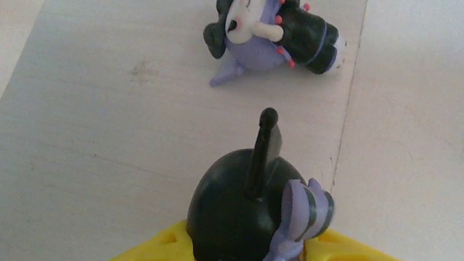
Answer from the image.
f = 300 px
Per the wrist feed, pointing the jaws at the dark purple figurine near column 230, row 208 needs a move up.
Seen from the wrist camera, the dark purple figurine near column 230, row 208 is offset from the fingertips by 5 mm left.
